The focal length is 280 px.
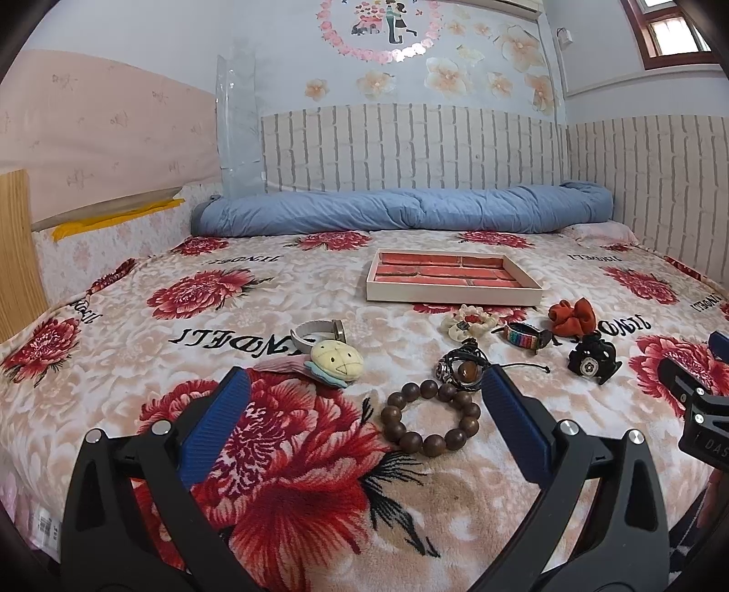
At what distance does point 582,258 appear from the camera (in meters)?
0.71

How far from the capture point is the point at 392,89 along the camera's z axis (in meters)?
1.22

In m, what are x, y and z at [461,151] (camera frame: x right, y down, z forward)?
(0.526, -0.754, 1.337)

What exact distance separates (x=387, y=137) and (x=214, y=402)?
1517mm

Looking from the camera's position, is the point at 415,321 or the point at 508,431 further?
the point at 415,321

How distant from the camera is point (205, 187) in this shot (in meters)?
1.19

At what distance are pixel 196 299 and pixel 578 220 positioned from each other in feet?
4.62

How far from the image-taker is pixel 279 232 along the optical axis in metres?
1.09

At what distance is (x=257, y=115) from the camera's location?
1280mm

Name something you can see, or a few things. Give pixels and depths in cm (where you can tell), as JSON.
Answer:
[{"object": "wooden bead bracelet", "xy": [433, 417]}, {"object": "rolled blue quilt", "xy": [401, 211], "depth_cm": 106.1}, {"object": "bed", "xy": [136, 318], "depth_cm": 43.9}, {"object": "grey-strapped wristwatch", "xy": [316, 327], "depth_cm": 40.0}, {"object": "black cord bracelet", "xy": [460, 369]}, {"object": "cream flower hair tie", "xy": [471, 321]}]

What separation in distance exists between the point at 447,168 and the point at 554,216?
639 mm

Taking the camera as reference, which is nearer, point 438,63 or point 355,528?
point 355,528

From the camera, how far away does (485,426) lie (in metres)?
0.22

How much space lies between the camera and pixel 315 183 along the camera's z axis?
1.44 meters

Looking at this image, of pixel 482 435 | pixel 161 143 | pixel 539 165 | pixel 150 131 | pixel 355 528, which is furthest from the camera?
pixel 539 165

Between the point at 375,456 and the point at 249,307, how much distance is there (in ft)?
1.21

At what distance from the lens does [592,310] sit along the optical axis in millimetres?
326

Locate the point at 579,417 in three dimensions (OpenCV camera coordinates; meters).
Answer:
(0.210, 0.125, 0.194)
